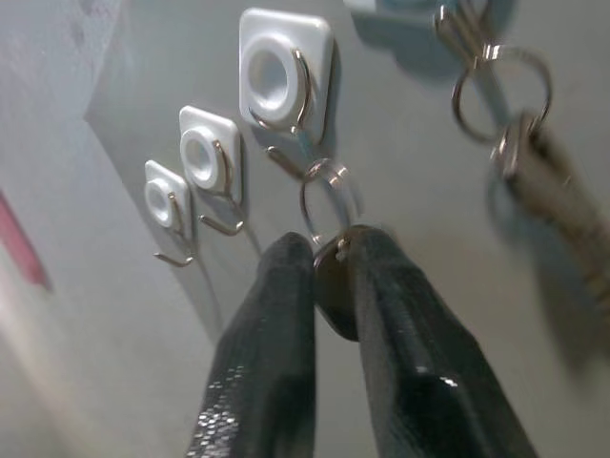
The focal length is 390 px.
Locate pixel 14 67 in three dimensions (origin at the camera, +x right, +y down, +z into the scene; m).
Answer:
(-0.235, -0.127, 0.311)

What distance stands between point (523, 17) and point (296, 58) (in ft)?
0.21

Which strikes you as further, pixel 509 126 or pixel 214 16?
pixel 214 16

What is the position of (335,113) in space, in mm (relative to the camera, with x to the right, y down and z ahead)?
(9, -33, 113)

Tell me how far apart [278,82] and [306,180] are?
3.4 centimetres

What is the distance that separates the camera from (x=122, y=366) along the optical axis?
0.43m

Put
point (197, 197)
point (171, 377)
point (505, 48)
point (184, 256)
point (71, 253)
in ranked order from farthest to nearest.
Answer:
point (71, 253) → point (171, 377) → point (184, 256) → point (197, 197) → point (505, 48)

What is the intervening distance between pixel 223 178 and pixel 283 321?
0.11 m

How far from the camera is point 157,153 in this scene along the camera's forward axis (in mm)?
204

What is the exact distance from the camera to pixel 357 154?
0.11 m

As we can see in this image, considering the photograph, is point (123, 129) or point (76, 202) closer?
point (123, 129)

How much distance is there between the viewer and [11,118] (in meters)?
0.36

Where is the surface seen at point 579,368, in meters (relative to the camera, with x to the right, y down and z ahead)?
(0.066, 0.035, 0.093)

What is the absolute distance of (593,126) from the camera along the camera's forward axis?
0.07 m

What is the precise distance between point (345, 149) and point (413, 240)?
34 millimetres

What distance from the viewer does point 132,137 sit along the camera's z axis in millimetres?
215

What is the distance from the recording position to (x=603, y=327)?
8.5 cm

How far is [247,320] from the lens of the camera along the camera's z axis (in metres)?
0.07

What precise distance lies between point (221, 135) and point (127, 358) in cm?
34.3

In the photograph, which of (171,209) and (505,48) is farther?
(171,209)

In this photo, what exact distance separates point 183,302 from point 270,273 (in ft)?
0.63

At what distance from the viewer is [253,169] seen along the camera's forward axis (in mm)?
155

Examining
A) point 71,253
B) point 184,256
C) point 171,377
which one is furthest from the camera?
point 71,253
